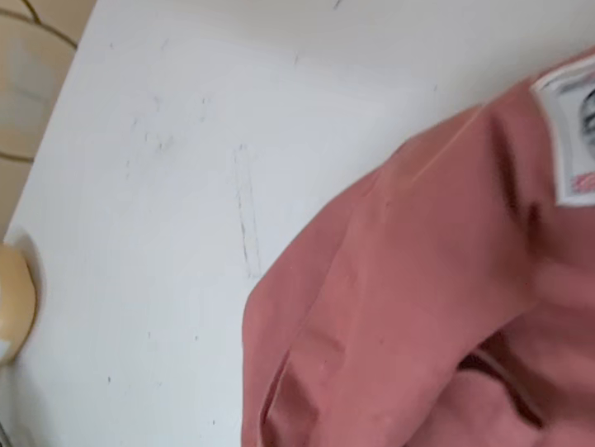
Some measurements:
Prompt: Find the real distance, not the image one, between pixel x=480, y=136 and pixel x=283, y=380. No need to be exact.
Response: roughly 133 mm

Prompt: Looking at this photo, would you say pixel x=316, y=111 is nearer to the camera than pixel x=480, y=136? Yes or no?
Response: No.

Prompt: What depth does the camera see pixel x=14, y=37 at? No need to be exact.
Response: 609 mm from the camera.

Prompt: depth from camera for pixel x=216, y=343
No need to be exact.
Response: Estimated at 363 mm.

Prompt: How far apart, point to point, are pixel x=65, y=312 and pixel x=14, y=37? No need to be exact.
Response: Around 304 mm, point to point.

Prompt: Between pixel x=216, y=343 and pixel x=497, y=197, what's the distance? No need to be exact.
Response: Just about 235 mm.

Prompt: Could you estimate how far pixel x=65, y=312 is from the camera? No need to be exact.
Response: 487 mm.

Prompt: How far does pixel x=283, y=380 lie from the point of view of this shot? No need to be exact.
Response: I'd say 248 mm.

